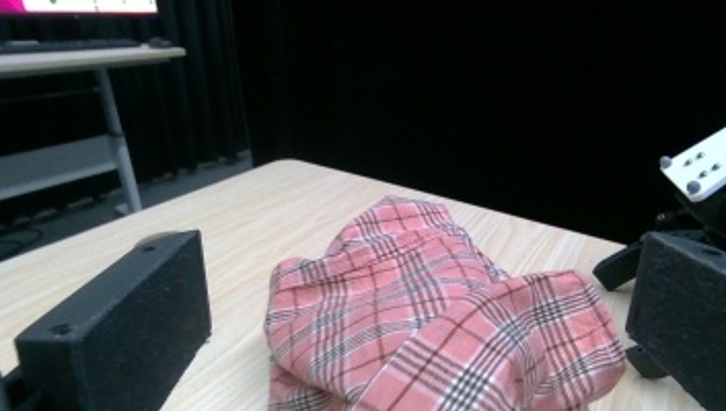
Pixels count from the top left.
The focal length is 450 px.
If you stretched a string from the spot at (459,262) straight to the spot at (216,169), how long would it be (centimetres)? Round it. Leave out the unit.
262

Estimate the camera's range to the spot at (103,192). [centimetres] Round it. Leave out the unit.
231

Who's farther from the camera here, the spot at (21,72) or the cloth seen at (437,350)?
spot at (21,72)

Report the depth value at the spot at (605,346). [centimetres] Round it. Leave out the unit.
19

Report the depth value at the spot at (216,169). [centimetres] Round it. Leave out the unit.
268

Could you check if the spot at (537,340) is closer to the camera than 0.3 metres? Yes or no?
yes

